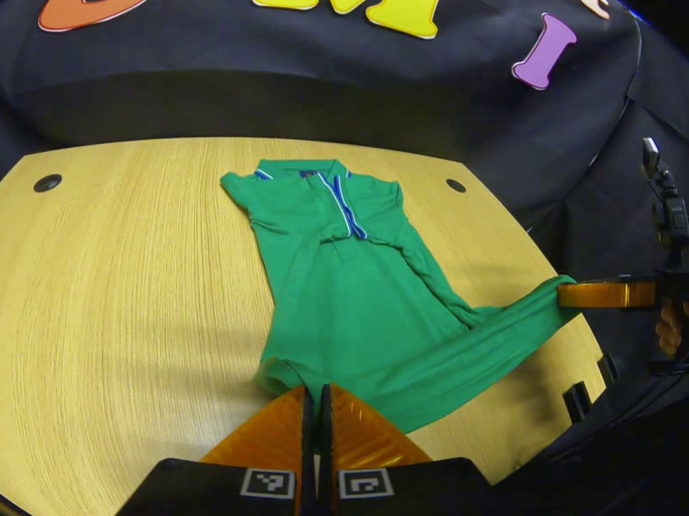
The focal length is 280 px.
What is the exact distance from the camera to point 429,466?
0.056 metres

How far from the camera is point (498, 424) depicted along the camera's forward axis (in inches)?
8.97

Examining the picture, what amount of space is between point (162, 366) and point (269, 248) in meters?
0.166

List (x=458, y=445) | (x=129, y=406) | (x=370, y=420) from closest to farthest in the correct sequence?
(x=370, y=420)
(x=129, y=406)
(x=458, y=445)

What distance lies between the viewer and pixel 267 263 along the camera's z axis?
0.874ft

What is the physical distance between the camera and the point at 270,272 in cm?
26.2

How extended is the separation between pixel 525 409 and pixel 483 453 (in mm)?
90

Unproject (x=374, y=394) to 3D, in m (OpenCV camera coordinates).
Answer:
(0.026, 0.124, 0.198)

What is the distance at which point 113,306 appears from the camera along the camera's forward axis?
0.628 feet

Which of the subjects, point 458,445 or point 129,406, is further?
point 458,445

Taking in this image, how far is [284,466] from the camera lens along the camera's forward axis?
6.0 cm

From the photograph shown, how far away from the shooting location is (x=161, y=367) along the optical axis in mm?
178

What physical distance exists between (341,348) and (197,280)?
0.504 ft

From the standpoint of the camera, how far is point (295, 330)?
23.2 cm

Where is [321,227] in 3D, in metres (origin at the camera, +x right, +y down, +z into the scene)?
(-0.025, -0.039, 0.309)

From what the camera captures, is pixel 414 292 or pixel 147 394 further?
pixel 414 292

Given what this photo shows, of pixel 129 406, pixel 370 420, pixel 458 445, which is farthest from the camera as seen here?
pixel 458 445

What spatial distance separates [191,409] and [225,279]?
0.140 m

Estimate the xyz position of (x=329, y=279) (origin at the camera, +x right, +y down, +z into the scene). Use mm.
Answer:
(-15, 24, 273)

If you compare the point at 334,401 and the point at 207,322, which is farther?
the point at 207,322

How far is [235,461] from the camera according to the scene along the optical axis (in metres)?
0.060

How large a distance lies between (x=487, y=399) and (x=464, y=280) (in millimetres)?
175

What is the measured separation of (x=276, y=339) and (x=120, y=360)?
0.148m
